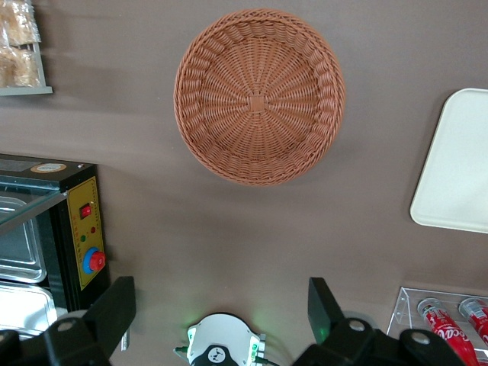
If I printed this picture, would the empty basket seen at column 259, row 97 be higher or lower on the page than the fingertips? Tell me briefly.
In the picture, the empty basket seen at column 259, row 97 appears higher than the fingertips.
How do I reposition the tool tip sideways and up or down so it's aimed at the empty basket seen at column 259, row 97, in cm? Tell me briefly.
Roughly 3.9 cm right and 15.0 cm up.
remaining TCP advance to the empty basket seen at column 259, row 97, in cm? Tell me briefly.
Close to 41.0 cm.
